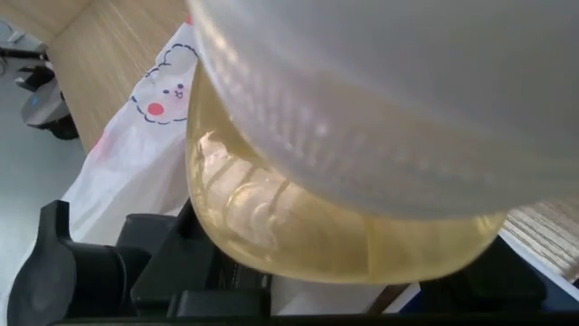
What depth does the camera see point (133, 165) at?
Approx. 8.3 inches.

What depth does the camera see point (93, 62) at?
Approx. 15.7 inches.

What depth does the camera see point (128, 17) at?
Approx. 16.4 inches.

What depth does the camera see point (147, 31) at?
Approx. 15.1 inches.

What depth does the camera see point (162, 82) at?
Approx. 9.2 inches.

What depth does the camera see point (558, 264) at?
Approx. 5.8 inches.

